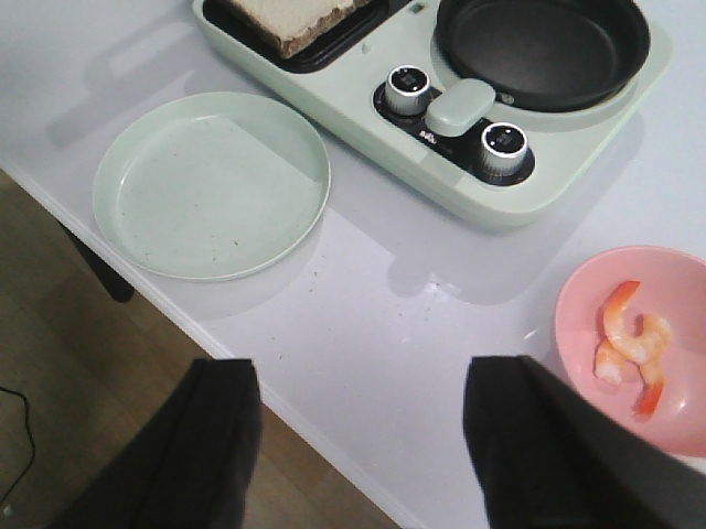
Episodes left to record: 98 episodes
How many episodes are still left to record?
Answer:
98 episodes
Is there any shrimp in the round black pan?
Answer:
No, the round black pan has no shrimp in it.
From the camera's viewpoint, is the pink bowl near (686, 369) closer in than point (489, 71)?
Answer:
yes
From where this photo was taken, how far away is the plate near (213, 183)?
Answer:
The range from the camera to the plate near (213, 183) is 45.2 cm.
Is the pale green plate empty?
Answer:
Yes, it's empty.
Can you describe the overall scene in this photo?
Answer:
A white table stands over a brown floor, holding a pale green cooking appliance with a round black pan and two knobs, an empty pale green plate, and a pink dish with shrimp in it. A piece of bread sits on a dark surface at the top of the appliance. Two dark, blurry gripper fingers reach in from the bottom edge.
